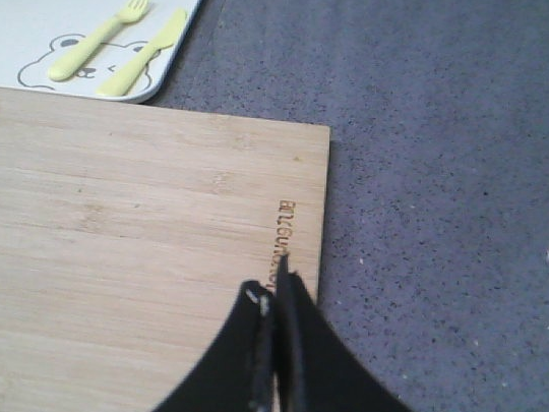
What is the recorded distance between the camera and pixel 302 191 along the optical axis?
1.093ft

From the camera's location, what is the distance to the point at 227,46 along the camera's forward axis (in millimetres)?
489

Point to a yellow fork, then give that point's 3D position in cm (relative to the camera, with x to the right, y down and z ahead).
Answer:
(99, 39), at (-16.5, -15.7, 46.4)

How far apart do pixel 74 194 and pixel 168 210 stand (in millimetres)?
62

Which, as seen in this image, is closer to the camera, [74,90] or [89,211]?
[89,211]

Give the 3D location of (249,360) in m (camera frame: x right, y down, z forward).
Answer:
(-0.004, 0.024, 0.081)

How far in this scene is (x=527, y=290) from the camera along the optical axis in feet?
1.018

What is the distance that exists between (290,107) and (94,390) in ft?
0.887

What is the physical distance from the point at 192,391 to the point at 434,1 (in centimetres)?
59.9

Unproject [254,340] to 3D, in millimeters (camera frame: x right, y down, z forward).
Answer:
(-3, 23, 87)

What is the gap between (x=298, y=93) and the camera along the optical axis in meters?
0.440

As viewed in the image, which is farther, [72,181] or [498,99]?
[498,99]

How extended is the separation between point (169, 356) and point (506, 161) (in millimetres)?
290

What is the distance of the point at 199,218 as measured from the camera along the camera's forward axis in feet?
1.027

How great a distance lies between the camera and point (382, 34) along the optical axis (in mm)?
519

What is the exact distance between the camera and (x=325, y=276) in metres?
0.309

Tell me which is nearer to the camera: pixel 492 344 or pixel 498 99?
pixel 492 344

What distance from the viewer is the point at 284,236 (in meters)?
0.307
